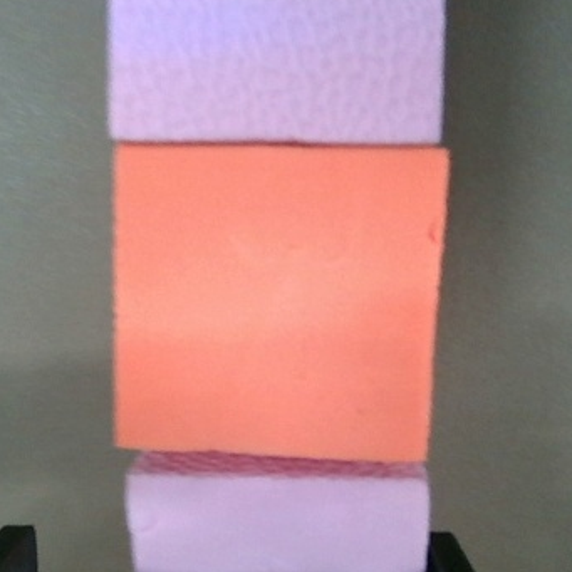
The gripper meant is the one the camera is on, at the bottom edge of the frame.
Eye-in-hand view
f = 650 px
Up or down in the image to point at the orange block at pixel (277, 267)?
up
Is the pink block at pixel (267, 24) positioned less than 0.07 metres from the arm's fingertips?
nope
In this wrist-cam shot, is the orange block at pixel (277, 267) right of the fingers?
yep
